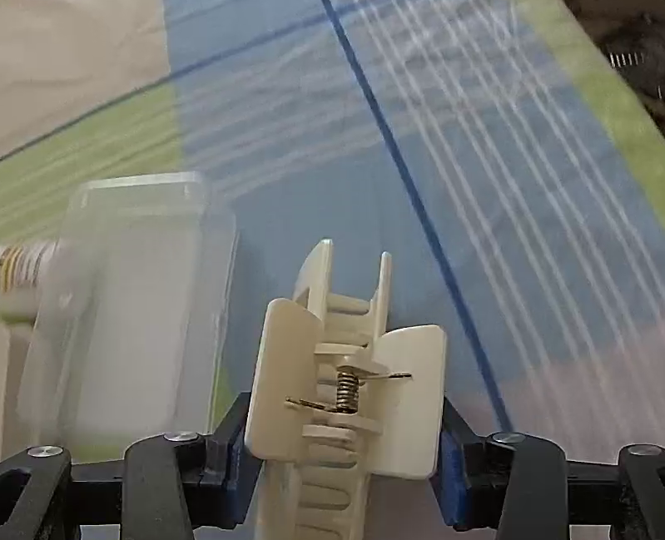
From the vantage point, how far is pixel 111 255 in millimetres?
220

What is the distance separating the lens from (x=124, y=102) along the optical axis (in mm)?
263

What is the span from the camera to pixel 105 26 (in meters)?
0.29

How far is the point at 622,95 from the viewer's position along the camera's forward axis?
21.1cm

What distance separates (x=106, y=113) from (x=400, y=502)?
0.673 ft

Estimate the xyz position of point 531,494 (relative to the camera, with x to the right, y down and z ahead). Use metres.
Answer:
(0.027, 0.031, 0.079)

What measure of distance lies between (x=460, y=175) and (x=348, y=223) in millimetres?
42

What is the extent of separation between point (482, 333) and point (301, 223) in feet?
0.24

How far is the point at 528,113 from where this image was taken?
0.21m

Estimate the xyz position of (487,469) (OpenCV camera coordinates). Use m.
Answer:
(0.026, 0.033, 0.098)

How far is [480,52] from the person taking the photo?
0.764 ft

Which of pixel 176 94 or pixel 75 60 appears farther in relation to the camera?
pixel 75 60

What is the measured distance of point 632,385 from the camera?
16.7 cm

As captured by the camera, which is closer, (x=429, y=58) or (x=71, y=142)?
(x=429, y=58)

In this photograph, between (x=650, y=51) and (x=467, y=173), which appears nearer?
(x=467, y=173)

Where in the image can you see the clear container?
(145, 302)

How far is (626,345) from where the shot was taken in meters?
0.17

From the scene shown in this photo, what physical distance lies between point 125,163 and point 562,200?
0.17 meters
